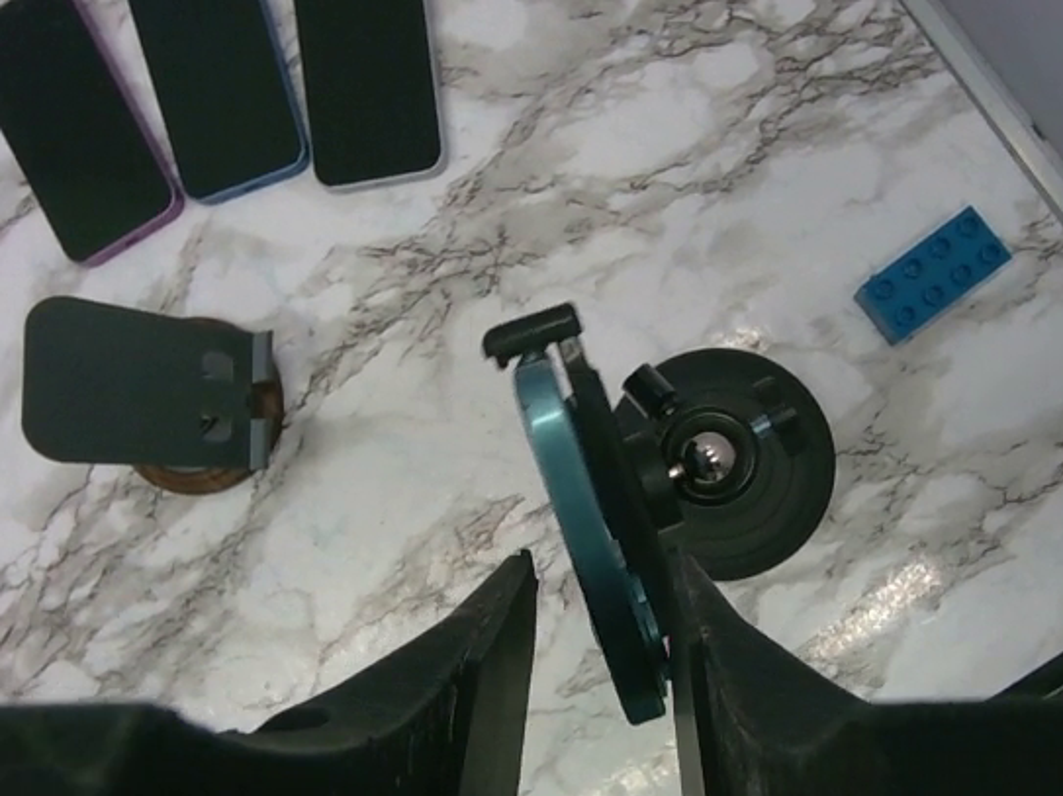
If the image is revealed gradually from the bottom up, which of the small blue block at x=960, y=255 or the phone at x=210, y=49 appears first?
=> the small blue block
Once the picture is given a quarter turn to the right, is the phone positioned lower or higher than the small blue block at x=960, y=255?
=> higher
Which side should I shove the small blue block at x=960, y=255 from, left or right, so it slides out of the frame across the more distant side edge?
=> right
